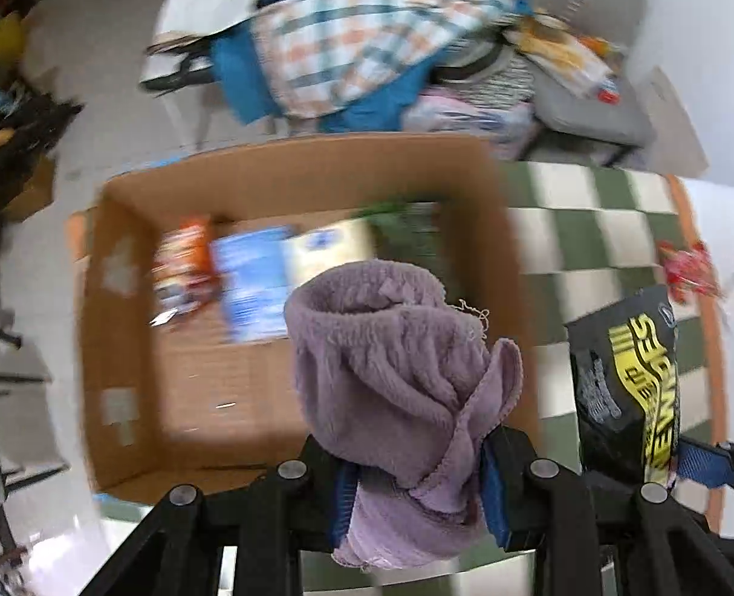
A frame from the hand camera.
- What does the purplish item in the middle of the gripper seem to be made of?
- It seems to be made of a soft, fluffy fabric.
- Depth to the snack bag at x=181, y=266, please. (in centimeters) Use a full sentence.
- From the viewpoint of this photo, the snack bag at x=181, y=266 is 28.7 cm away.
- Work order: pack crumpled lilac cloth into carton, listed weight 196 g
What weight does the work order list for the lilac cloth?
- The listed weight of the lilac cloth is 196 g.
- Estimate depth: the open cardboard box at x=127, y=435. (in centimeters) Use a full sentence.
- The distance from the camera to the open cardboard box at x=127, y=435 is 25.5 cm.
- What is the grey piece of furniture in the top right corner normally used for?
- Sitting on
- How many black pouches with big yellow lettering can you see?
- Just one
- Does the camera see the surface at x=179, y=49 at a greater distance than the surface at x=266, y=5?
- Yes.
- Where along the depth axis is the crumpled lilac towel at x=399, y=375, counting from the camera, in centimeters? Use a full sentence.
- In this image, the depth of the crumpled lilac towel at x=399, y=375 is roughly 8.7 cm.
